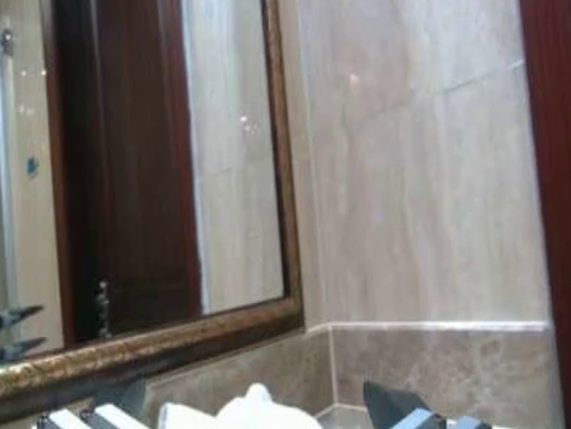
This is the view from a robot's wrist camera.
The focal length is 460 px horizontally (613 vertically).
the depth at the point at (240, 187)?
The camera is 108.6cm from the point at (240, 187).
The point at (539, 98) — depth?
70.9cm from the camera.
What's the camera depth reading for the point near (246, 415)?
Around 58.3cm.
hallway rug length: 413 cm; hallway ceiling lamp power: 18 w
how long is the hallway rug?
the hallway rug is 413 cm long.
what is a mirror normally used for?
seeing your reflection
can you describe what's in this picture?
a framed mirror on a beige tiled wall reflects a dark wooden door, with gripper fingers and something white along the bottom edge.
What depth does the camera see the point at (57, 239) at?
About 161.4cm from the camera.
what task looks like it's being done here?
maybe handling the white item
